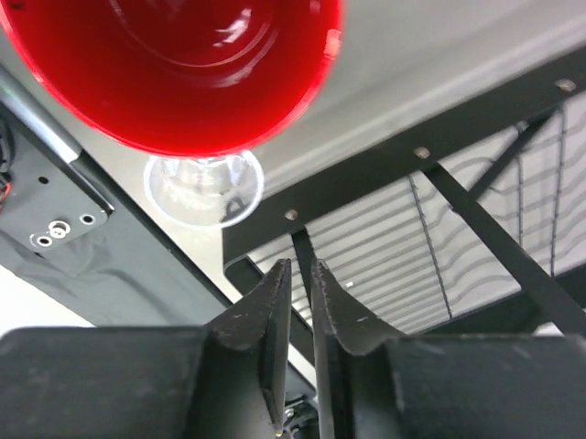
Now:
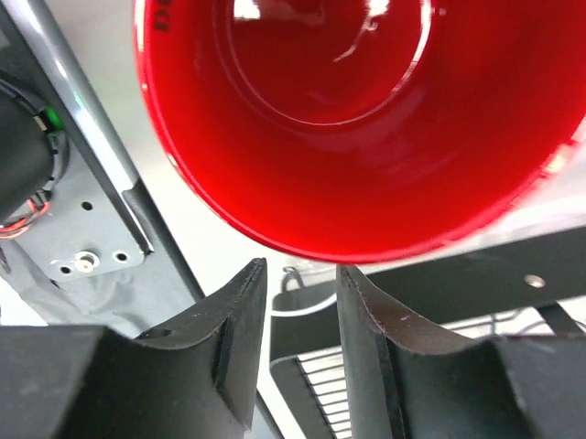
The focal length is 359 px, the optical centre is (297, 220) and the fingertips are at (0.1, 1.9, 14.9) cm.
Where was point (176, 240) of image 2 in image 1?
[132, 197]
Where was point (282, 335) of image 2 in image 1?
[232, 241]
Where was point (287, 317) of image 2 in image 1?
[234, 225]
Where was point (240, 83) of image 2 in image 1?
[131, 39]
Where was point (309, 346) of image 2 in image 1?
[255, 243]
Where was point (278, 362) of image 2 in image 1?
[231, 264]
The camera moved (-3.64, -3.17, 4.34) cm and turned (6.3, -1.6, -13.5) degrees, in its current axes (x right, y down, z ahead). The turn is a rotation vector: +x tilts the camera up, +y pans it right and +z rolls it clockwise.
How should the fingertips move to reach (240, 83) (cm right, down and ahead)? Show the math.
In image 1: (131, 39)
Lens distortion: small
Without the rotation = (131, 39) rotated by (-6.3, 1.6, 13.5) degrees = (190, 58)
Parallax in x = 190 - 240 = -50 px
Pixels from centre = 190 - 297 = -107 px
Depth = (focal length * move right - pixels from centre * move ahead) / parallax = (359 * (-3.64) - (-107) * 4.34) / (-50) = (-1306.76 - (-464.38)) / (-50) = -842.38 / (-50) = 16.8 cm
Right of the camera = (x - centre x) * depth / focal length = (240 - 297) * 16.8 / 359 = -2.7 cm
Down from the camera = (y - centre y) * depth / focal length = (83 - 220) * 16.8 / 359 = -6.4 cm
Offset = (right, down, depth) - fingertips = (-2.7, -6.4, 16.8) - (0.1, 1.9, 14.9) = (-2.8, -8.3, 1.9) cm
Is that point where the fingertips would close? no
